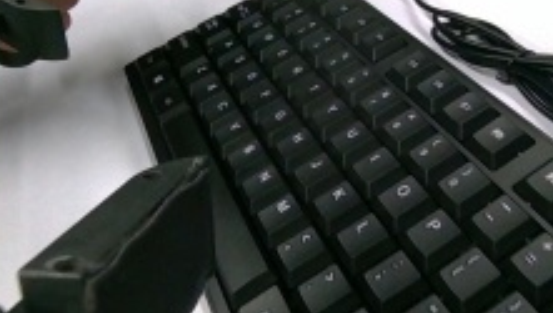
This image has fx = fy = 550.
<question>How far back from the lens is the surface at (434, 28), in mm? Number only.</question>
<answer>264</answer>
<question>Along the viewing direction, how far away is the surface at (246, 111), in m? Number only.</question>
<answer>0.255</answer>
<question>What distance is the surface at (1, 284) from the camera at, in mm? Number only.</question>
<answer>258</answer>
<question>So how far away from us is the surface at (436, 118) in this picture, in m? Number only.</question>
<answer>0.203</answer>
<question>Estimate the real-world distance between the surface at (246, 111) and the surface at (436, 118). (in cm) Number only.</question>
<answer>9.1</answer>
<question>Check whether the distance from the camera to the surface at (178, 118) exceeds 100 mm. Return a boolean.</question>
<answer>true</answer>
